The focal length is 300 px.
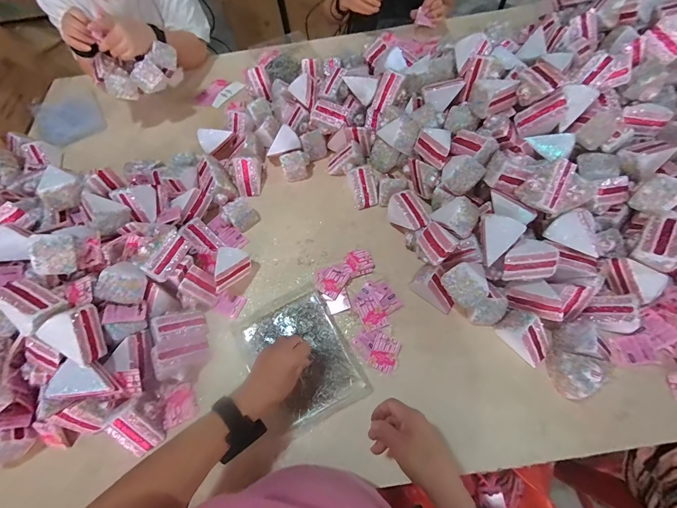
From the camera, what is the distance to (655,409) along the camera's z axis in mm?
511

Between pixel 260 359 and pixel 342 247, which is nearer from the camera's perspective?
pixel 260 359

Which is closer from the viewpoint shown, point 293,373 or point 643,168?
point 293,373

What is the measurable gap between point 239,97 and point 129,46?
0.910 feet

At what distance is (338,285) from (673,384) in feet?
1.981

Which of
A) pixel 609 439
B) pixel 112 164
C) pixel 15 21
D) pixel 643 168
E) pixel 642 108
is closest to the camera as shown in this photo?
pixel 609 439

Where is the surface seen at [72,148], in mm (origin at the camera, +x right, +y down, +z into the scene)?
(-747, -297, 842)

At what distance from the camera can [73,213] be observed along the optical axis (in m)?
0.606

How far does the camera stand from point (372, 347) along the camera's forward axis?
0.560m

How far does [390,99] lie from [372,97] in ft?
0.161

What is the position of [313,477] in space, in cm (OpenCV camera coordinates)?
(-3.3, 30.2, 40.6)

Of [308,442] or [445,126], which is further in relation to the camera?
[445,126]

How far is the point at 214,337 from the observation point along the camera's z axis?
0.595m

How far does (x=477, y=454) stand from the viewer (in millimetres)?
489

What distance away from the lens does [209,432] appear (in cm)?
38.9

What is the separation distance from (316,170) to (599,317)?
0.652 metres

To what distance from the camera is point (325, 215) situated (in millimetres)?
696

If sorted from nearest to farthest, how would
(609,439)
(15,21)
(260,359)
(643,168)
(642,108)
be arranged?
1. (260,359)
2. (609,439)
3. (643,168)
4. (642,108)
5. (15,21)

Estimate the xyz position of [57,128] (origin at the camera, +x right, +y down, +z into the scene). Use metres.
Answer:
(-0.780, -0.349, 0.832)

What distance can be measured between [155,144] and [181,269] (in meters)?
0.523

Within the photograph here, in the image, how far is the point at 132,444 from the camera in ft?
1.643

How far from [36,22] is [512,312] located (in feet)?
8.519

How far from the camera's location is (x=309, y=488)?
1.193 feet
